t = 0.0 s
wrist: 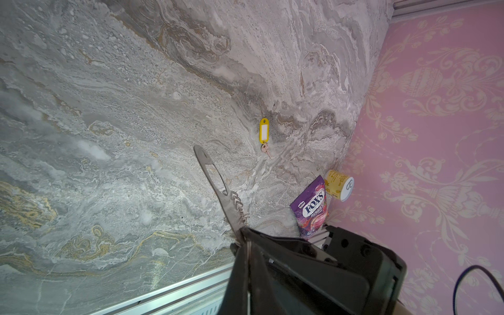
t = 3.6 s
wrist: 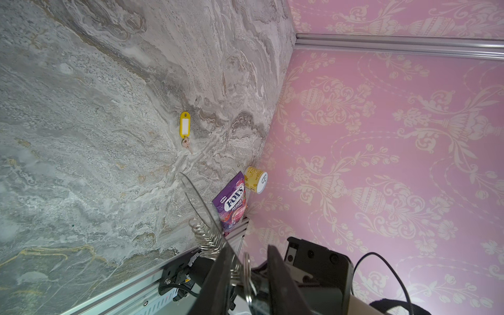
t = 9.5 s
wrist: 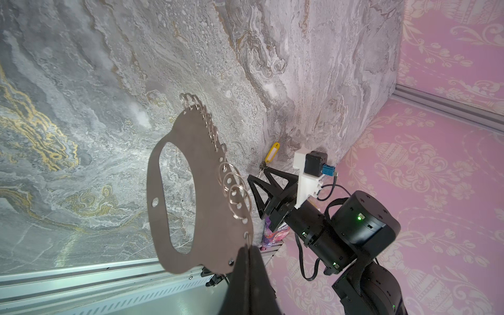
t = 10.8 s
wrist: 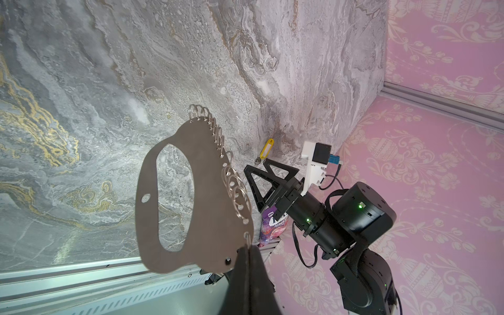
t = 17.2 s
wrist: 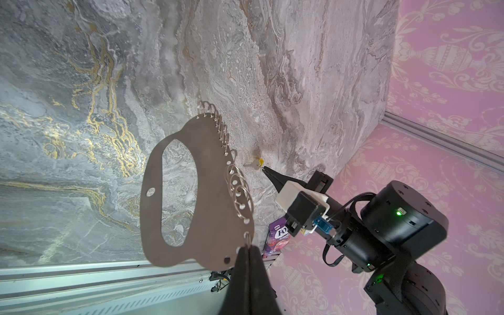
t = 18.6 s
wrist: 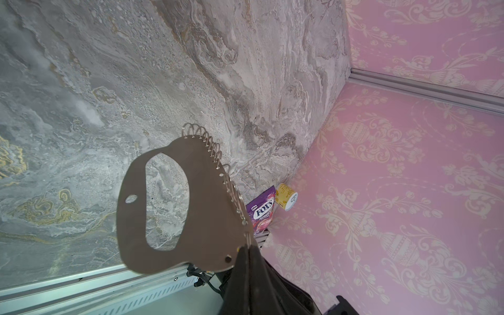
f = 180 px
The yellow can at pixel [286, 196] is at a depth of 619 millimeters.
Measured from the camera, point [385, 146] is 641 millimeters away.
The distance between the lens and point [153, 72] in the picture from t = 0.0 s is 220 millimeters.
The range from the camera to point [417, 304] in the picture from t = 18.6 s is 517 millimeters.
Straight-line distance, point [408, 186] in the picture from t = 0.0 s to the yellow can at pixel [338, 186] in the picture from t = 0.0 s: 218 millimeters.
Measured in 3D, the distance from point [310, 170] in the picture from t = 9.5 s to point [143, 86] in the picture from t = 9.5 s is 244 millimeters.
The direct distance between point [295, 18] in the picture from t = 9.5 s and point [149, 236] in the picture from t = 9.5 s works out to 397 millimeters.
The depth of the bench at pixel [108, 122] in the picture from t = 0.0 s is 207 millimeters.
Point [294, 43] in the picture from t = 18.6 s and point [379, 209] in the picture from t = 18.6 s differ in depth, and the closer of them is point [294, 43] in the picture from t = 18.6 s.
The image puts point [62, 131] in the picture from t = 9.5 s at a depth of 169 millimeters.
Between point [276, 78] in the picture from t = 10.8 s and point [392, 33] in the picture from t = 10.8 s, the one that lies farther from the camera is point [392, 33] in the picture from t = 10.8 s.
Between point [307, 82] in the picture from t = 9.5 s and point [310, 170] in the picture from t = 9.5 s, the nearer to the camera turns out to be point [310, 170] in the picture from t = 9.5 s.
